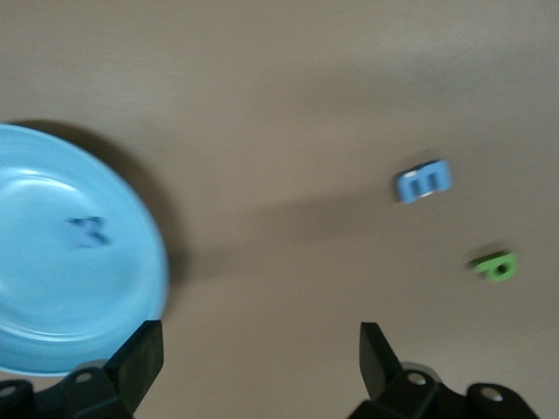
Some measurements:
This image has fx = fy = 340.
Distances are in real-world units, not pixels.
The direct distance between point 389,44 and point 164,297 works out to 0.260 meters.
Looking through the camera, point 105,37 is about 0.220 meters away.
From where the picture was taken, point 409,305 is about 0.301 meters away.
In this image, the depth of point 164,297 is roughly 0.284 meters.
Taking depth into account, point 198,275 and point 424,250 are 0.189 meters apart.
